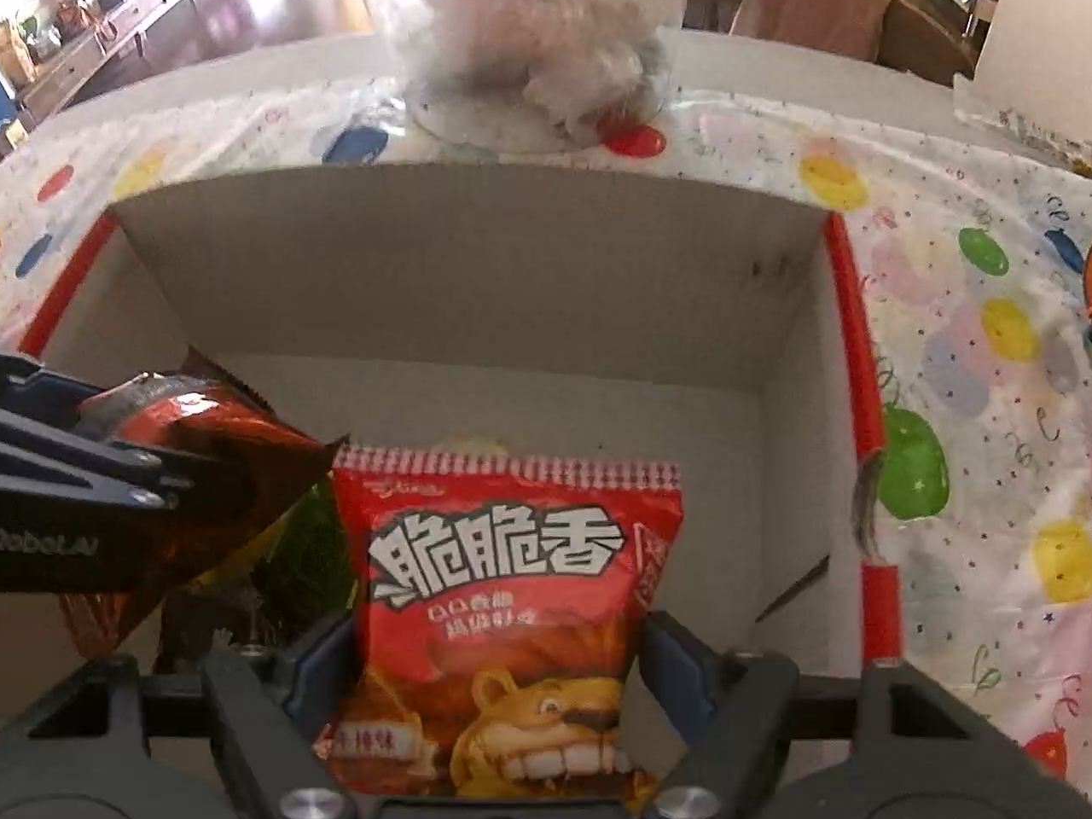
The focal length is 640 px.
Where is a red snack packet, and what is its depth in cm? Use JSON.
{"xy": [508, 580], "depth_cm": 13.0}
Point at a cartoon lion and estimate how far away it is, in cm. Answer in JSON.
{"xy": [542, 734], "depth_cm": 11.2}
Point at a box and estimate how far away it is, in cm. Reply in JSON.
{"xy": [556, 310], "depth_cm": 23.9}
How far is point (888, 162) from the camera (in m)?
0.33
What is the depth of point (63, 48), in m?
1.77
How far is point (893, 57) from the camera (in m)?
0.47
